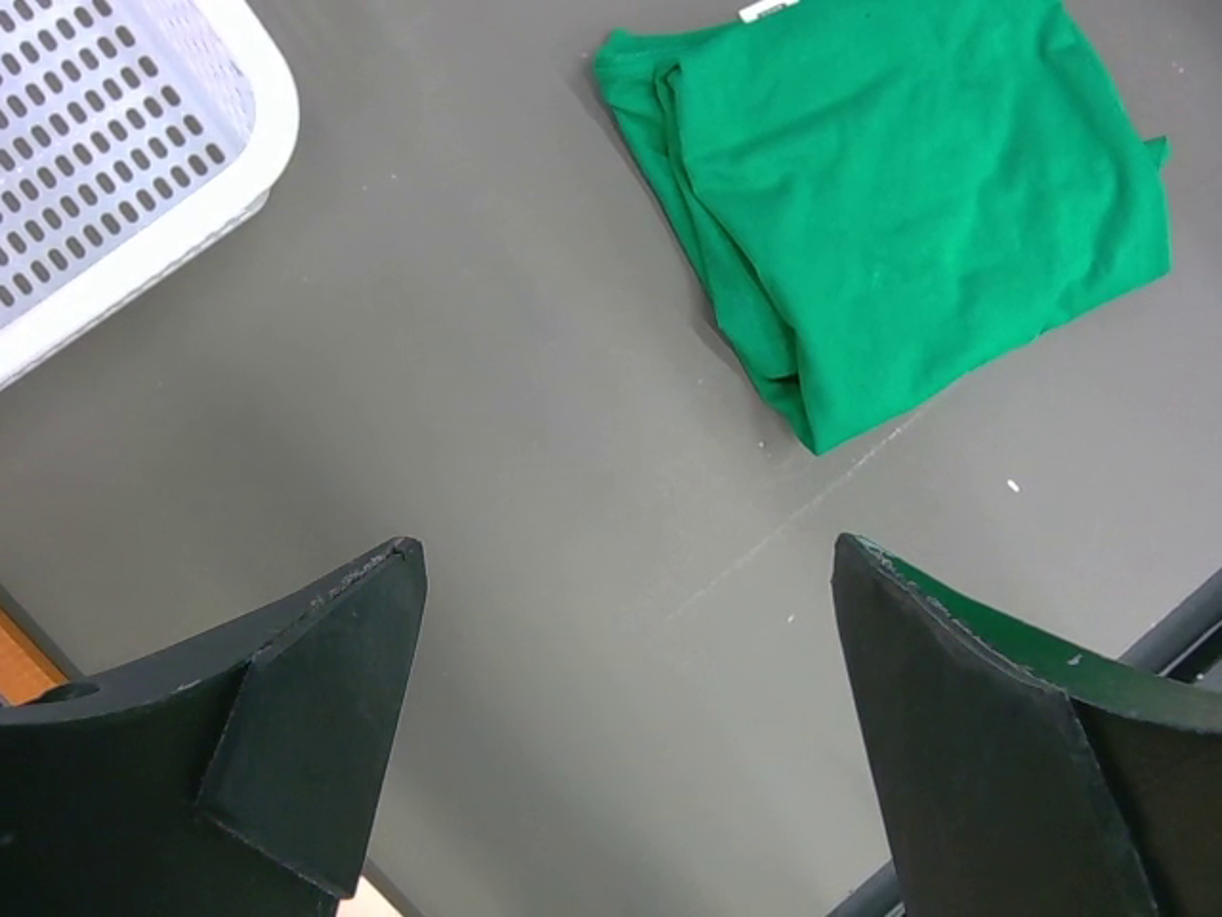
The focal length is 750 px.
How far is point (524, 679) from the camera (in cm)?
37.9
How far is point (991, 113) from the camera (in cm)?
36.8
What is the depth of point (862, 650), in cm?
12.9
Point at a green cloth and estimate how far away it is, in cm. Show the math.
Location: (902, 186)
Endpoints: (689, 257), (1093, 50)
Span in the image = √((1093 - 689)² + (257 - 50)²) = 454 px
Physical span ≈ 23.1 cm
Distance = focal length × physical span / span in the image = 750 × 23.1 / 454 = 38.2 cm
